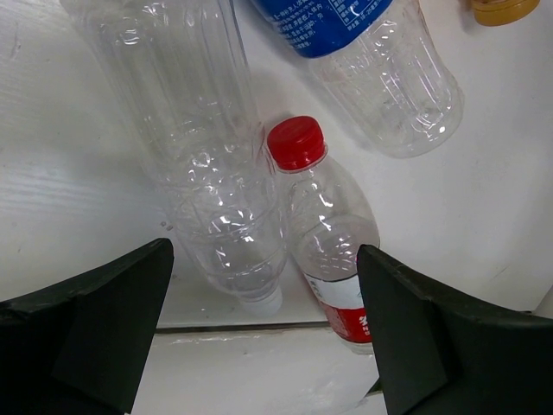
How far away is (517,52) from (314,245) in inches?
10.42

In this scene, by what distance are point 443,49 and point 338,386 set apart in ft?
1.204

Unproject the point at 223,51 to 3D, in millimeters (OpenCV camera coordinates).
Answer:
(-30, -89, 188)

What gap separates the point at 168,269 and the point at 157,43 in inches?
4.49

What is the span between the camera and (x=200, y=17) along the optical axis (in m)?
0.176

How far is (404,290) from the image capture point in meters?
0.093

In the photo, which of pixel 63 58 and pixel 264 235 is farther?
pixel 264 235

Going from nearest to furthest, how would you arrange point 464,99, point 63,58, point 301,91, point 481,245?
point 63,58
point 301,91
point 464,99
point 481,245

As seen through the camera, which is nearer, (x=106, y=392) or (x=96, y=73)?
(x=106, y=392)

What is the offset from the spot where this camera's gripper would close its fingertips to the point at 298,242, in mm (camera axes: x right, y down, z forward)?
(21, 6, 88)

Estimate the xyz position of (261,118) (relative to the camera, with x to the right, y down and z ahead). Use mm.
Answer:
(-10, -58, 216)

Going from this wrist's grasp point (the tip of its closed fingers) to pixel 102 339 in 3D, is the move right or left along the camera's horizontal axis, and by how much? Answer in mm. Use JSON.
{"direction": "left", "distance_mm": 42}

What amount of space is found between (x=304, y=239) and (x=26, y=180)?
0.162 m

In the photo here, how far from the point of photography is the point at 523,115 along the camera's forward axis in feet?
1.149

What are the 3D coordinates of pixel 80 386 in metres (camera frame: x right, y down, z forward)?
(-0.048, 0.043, 0.083)

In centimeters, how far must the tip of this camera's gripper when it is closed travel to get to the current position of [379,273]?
5.3

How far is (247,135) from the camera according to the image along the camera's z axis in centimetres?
21.6

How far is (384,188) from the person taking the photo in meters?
0.297

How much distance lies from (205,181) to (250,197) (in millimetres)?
31

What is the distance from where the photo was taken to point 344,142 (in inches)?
10.03

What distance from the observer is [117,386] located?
102mm

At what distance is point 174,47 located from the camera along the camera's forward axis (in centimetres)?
17.6

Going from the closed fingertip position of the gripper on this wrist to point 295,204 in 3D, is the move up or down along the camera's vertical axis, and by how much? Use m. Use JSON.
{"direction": "up", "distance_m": 0.021}

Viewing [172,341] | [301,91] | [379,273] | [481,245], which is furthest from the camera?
[481,245]

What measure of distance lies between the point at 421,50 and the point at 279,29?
0.285 ft

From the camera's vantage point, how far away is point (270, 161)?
0.230m

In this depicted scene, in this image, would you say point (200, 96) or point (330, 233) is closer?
point (200, 96)
